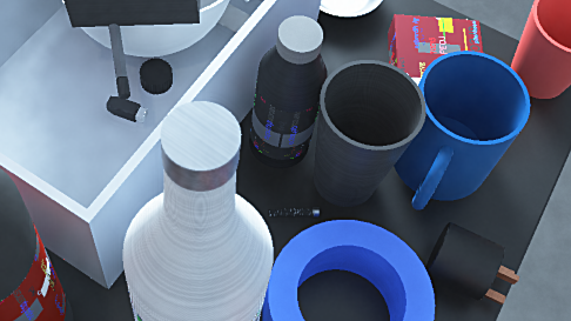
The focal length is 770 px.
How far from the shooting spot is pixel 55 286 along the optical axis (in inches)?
18.63

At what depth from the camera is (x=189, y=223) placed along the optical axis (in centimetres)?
32.0

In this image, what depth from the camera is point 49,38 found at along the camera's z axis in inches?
26.02

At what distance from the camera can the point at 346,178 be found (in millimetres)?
565

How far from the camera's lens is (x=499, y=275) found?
1.875 ft

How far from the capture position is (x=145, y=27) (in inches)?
22.61

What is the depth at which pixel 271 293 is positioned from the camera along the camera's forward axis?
52.4 centimetres

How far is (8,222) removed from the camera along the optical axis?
37.2cm

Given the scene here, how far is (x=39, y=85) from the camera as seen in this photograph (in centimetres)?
63.7
